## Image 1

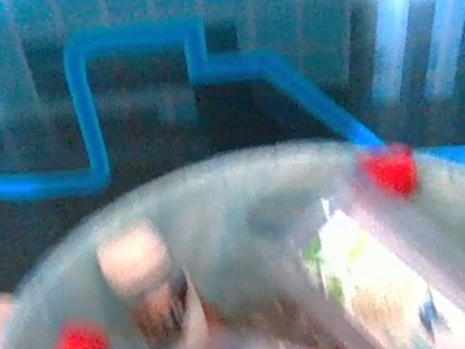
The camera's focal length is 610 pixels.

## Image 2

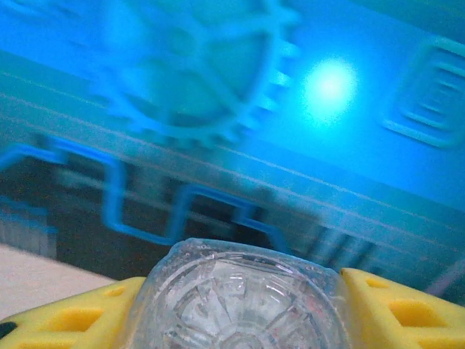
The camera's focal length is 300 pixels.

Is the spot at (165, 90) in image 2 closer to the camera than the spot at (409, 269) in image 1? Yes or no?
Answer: No
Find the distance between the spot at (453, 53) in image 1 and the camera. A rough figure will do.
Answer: 50 cm
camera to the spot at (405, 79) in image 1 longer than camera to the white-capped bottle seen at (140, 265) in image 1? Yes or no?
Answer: Yes
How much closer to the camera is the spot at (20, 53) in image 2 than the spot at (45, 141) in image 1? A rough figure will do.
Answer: 15 cm
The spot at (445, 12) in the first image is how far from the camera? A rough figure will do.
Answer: 48 cm
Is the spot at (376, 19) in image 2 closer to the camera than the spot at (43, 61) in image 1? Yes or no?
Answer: Yes
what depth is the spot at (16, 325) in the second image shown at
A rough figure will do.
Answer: 6 cm
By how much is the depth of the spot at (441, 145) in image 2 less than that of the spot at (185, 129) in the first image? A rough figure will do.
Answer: 15 cm
